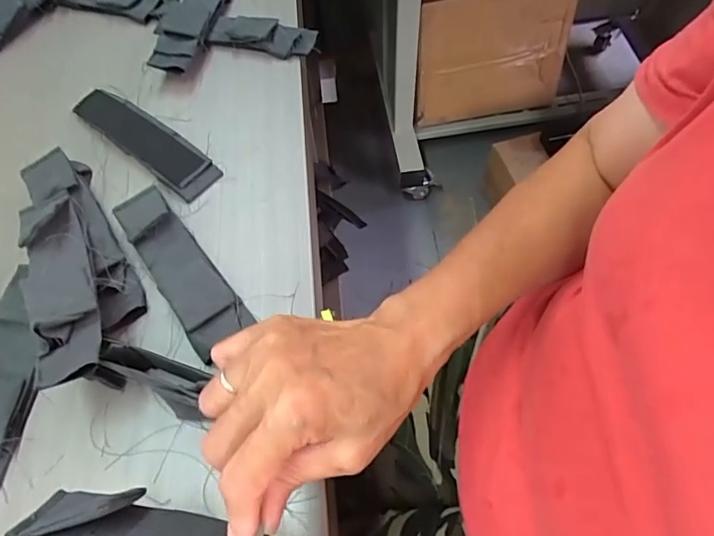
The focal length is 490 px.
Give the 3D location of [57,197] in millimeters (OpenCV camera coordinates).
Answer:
(-268, -63, 426)

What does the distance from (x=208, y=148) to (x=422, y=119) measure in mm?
870

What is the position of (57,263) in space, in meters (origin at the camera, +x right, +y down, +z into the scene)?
(-0.244, -0.004, 0.389)

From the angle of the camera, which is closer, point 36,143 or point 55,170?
point 55,170

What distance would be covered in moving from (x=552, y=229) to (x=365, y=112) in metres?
1.135

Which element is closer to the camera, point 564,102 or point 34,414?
point 34,414

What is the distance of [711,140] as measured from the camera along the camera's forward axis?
206mm

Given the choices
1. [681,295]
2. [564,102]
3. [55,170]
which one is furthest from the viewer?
[564,102]

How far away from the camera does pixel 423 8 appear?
3.254 feet

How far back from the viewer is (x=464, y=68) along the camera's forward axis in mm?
1162

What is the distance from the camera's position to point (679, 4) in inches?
51.53

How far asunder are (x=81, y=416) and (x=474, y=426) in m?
0.295

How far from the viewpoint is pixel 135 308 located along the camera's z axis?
402 mm

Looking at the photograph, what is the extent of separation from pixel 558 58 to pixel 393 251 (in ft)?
1.991

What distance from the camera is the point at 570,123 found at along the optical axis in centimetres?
131.3

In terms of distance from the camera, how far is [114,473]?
13.77 inches

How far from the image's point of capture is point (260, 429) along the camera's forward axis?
0.213 m

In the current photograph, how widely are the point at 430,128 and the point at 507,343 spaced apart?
3.359ft

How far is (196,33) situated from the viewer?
547 mm

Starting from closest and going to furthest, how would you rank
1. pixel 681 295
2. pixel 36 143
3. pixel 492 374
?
pixel 681 295
pixel 492 374
pixel 36 143

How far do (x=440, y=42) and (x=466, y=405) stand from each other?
3.067 feet

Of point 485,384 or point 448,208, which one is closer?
point 485,384

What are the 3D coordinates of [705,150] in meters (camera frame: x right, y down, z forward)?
(0.143, -0.048, 0.208)
